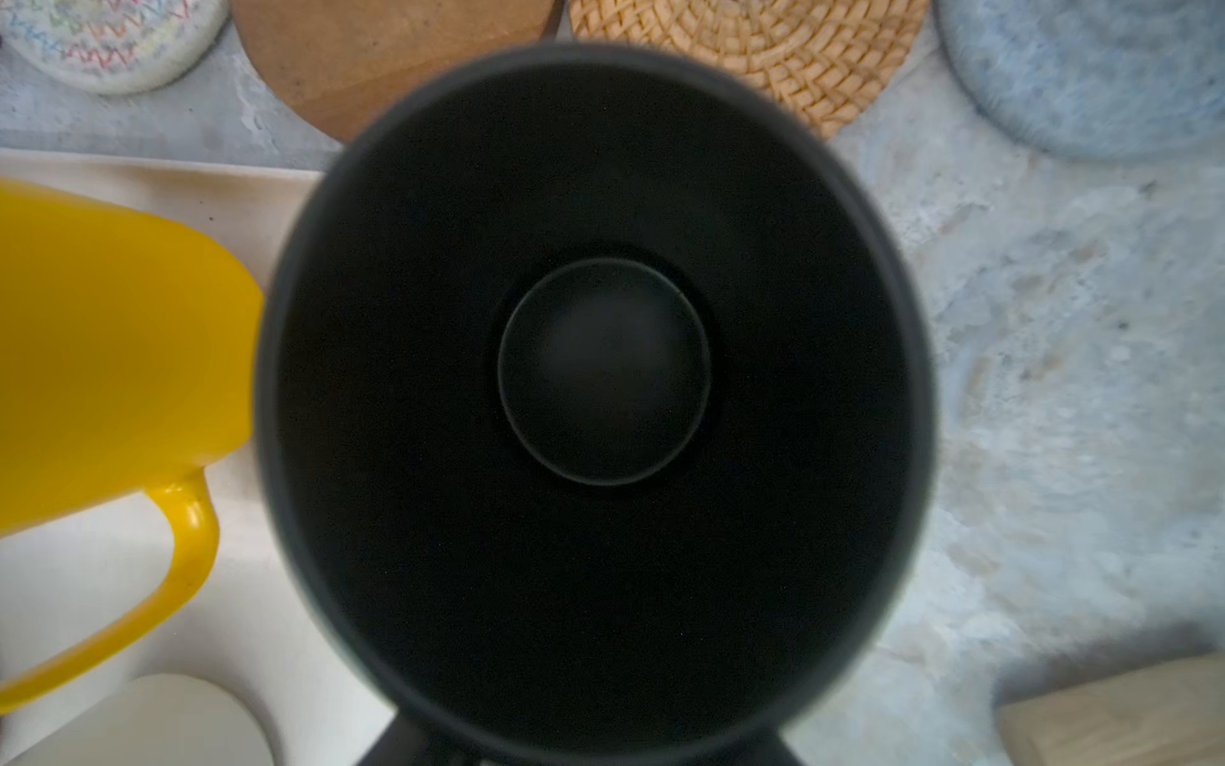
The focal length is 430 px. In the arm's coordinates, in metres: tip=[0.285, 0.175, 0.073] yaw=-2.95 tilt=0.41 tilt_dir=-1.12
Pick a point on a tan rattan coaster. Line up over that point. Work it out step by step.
Tan rattan coaster: pixel (818, 52)
Where the gripper would land: (594, 521)
Offset right in the image ~ 0.069 m
Offset up in the image ~ 0.139 m
Image right, in the arm's axes = (cos(yaw), sin(yaw)) = (cos(-2.95), sin(-2.95)) = (-0.982, -0.190)
Image up, in the arm's axes = (-sin(yaw), cos(yaw)) = (0.190, -0.982)
Move = offset right * image right + offset up * image up = 0.069 * (-0.982, -0.190) + 0.139 * (0.190, -0.982) = (-0.041, -0.150) m
New position = tip + move = (0.285, 0.175) + (-0.041, -0.150) = (0.244, 0.025) m
Length of the move = sqrt((-0.041)**2 + (-0.150)**2) = 0.156 m
Lined up to begin with (within 0.02 m)? 0.156 >= 0.02, so no
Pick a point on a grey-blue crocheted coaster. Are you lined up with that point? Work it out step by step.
Grey-blue crocheted coaster: pixel (1040, 49)
Where the gripper would land: (594, 521)
Offset right in the image ~ 0.128 m
Offset up in the image ~ 0.136 m
Image right, in the arm's axes = (cos(yaw), sin(yaw)) = (cos(-2.95), sin(-2.95)) = (-0.982, -0.190)
Image up, in the arm's axes = (-sin(yaw), cos(yaw)) = (0.190, -0.982)
Move = offset right * image right + offset up * image up = 0.128 * (-0.982, -0.190) + 0.136 * (0.190, -0.982) = (-0.100, -0.158) m
New position = tip + move = (0.285, 0.175) + (-0.100, -0.158) = (0.185, 0.017) m
Length of the move = sqrt((-0.100)**2 + (-0.158)**2) = 0.187 m
Lined up (within 0.02 m)? 0.187 >= 0.02, so no
